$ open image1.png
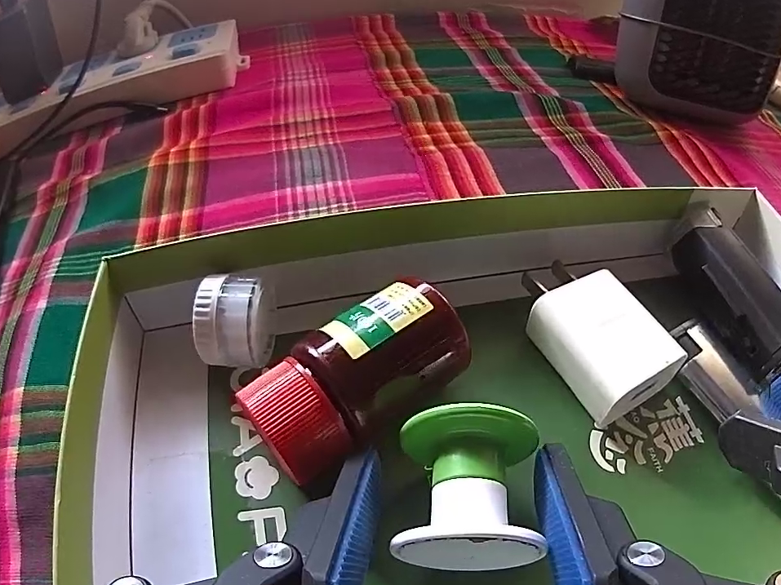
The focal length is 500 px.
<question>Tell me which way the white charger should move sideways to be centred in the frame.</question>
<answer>left</answer>
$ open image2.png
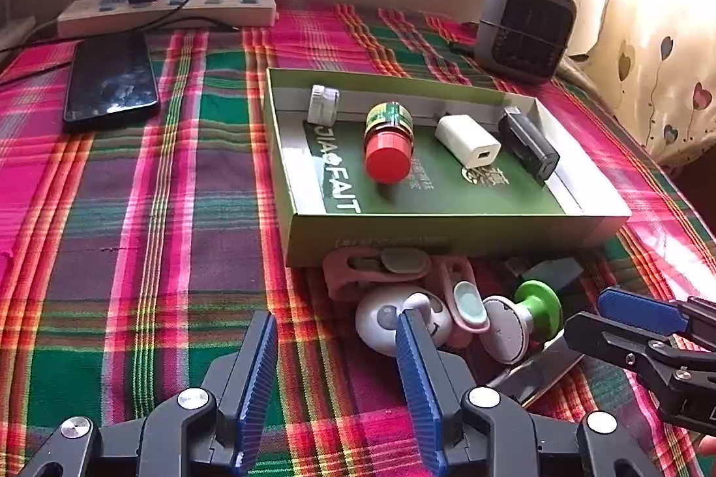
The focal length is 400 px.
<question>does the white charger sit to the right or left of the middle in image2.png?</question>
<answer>right</answer>
